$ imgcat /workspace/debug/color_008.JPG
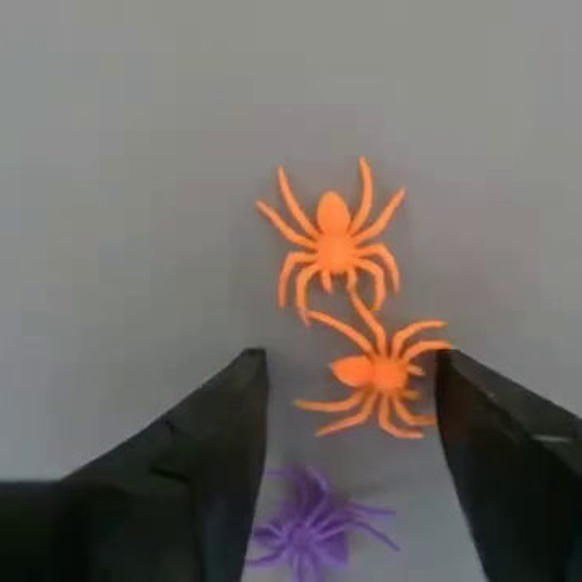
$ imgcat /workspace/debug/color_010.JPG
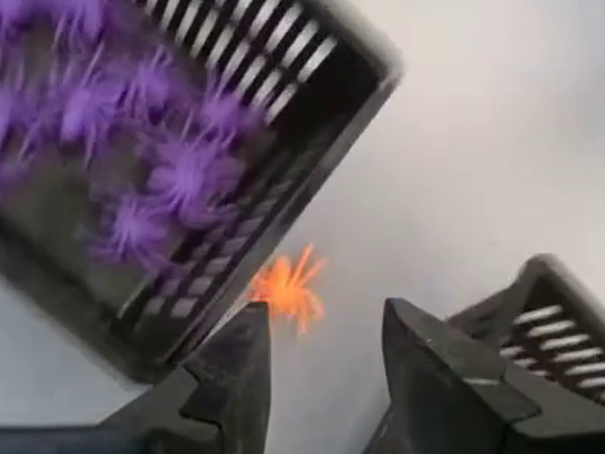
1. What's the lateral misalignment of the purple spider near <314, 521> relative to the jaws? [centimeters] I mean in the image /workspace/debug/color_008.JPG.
0.8 centimeters left, more or less.
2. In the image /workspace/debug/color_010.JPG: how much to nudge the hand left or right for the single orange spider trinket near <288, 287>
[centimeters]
Just about 0.6 centimeters left.
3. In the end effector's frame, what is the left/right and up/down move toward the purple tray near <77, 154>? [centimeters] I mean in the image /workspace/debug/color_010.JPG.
Correction is 7.5 centimeters left and 2.7 centimeters up.
